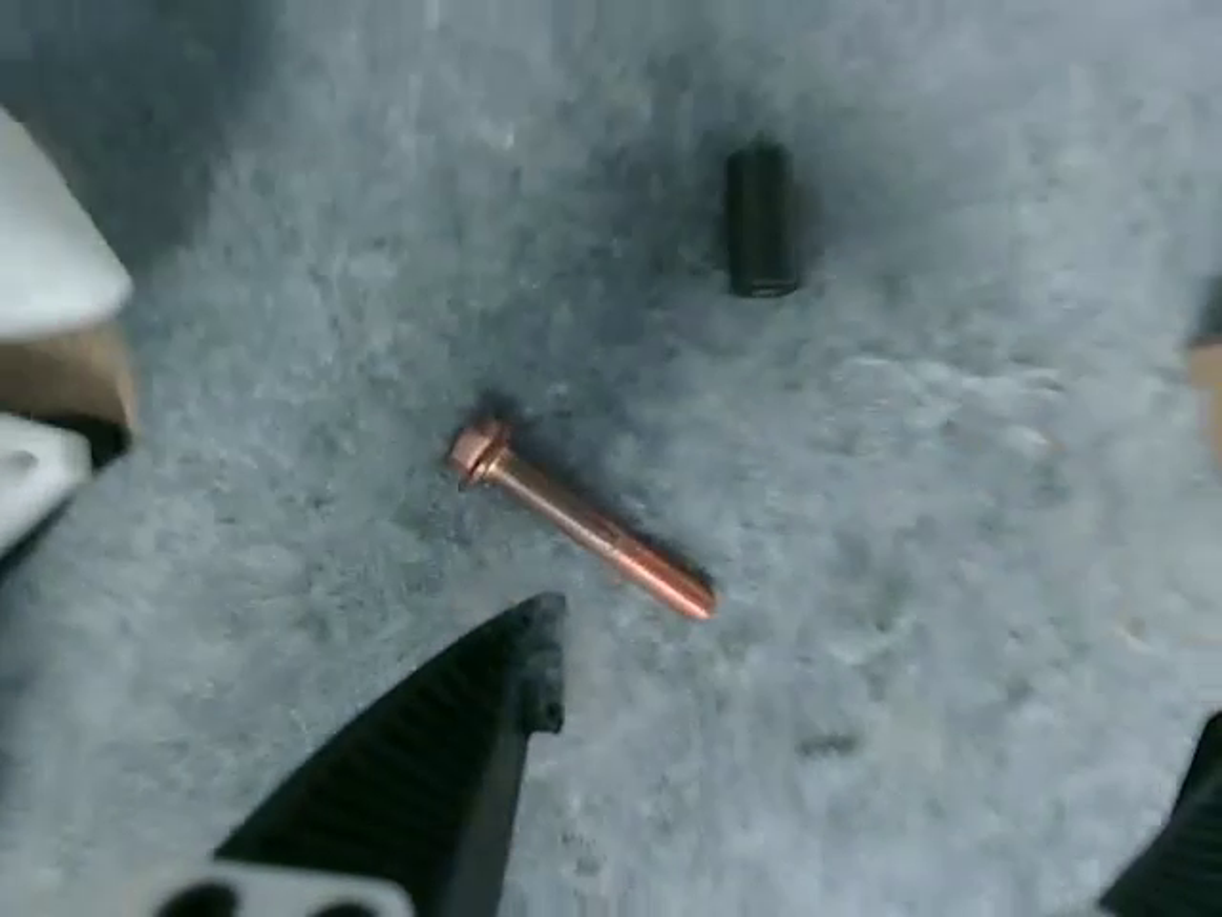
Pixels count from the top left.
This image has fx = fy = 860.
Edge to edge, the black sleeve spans 0.017m.
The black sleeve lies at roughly 0.210m from the camera.
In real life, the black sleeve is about 0.037m long.
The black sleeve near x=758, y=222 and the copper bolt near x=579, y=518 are 0.084m apart.
